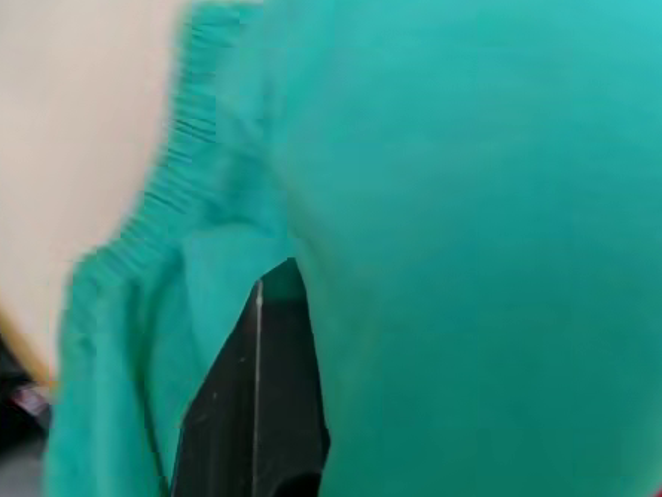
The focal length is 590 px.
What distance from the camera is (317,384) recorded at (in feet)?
0.225

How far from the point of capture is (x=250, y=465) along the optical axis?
6.1 cm

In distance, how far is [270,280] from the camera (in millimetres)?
80

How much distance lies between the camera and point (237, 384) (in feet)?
0.225

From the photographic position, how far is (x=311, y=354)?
0.235ft

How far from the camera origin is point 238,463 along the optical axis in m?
0.062

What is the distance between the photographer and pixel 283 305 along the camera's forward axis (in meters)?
0.077
